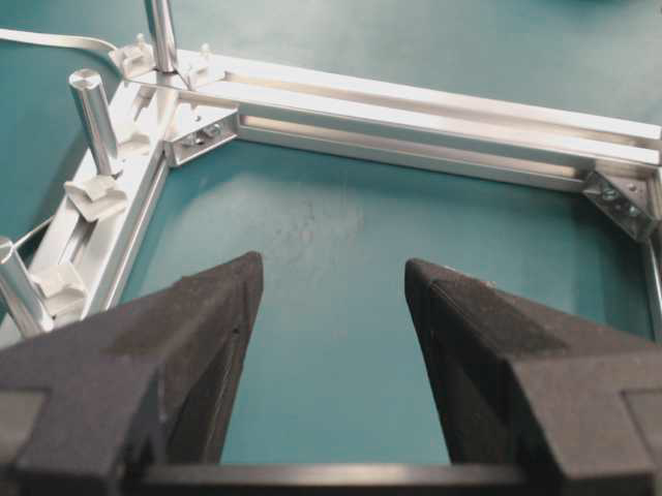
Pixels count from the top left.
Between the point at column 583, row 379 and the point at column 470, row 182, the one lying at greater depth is the point at column 470, row 182.
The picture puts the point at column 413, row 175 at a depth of 0.338 metres.
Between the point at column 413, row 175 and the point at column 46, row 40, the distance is 0.216 metres.
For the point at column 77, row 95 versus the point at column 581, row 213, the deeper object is the point at column 581, row 213.
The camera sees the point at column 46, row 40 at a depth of 0.364 metres.
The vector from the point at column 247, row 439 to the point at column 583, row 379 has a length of 0.197 metres.
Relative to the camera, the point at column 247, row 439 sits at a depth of 0.253 metres.
